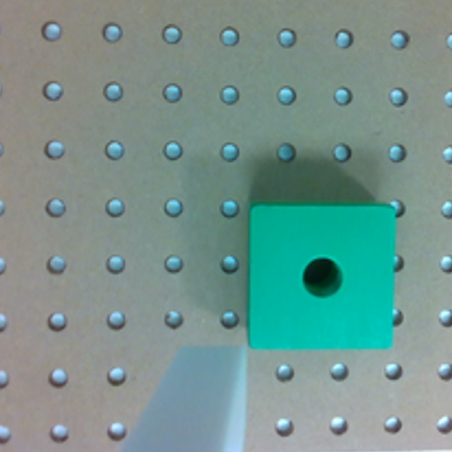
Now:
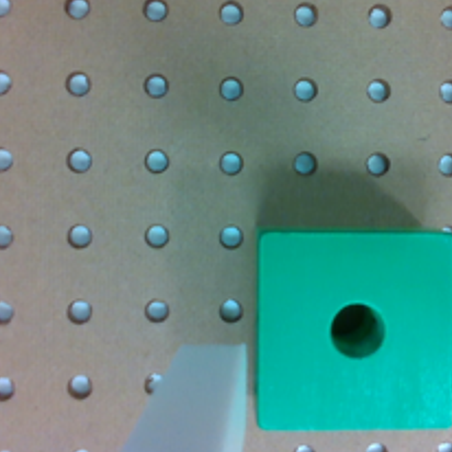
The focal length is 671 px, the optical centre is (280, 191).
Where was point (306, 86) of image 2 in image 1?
[287, 93]
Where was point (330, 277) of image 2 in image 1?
[302, 238]
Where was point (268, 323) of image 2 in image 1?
[257, 272]
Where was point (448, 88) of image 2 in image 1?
[397, 94]
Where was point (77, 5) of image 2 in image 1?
[112, 31]
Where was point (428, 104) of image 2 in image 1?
[381, 106]
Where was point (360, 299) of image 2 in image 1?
[325, 254]
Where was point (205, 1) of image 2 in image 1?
[209, 27]
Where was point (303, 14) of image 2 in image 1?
[286, 36]
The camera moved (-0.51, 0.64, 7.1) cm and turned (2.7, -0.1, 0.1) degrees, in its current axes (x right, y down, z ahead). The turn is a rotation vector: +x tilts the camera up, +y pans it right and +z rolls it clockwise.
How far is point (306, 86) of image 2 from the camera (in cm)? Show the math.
Same point in image 1: (287, 93)
Lens distortion: small
Without the rotation = (287, 93) rotated by (-2.7, 0.1, -0.1) degrees = (288, 125)
Disparity in y = 125 - 86 = 39 px
Pixels from centre = 125 - 191 = -66 px
Depth = (focal length * move down - pixels from centre * move ahead) / disparity = (671 * 0.64 - (-66) * 7.1) / 39 = (429.44 - (-468.6)) / 39 = 898.04 / 39 = 23.0 cm
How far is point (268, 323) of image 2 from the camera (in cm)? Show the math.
Same point in image 1: (257, 272)
Lens distortion: small
Without the rotation = (257, 272) rotated by (-2.7, 0.1, -0.1) degrees = (258, 304)
Disparity in y = 304 - 323 = -19 px
Pixels from centre = 304 - 191 = 113 px
Depth = (focal length * move down - pixels from centre * move ahead) / disparity = (671 * 0.64 - 113 * 7.1) / (-19) = (429.44 - 802.3) / (-19) = -372.86 / (-19) = 19.6 cm
